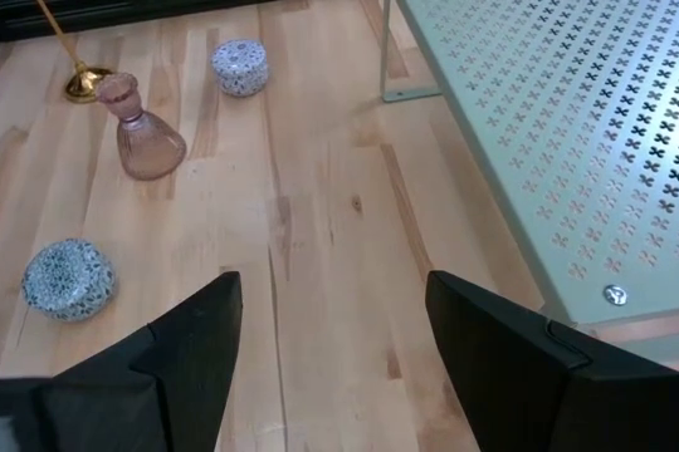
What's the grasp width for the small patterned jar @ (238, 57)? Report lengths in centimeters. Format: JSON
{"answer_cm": 5.7}

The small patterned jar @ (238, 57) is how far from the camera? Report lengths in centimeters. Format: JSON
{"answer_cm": 44.4}

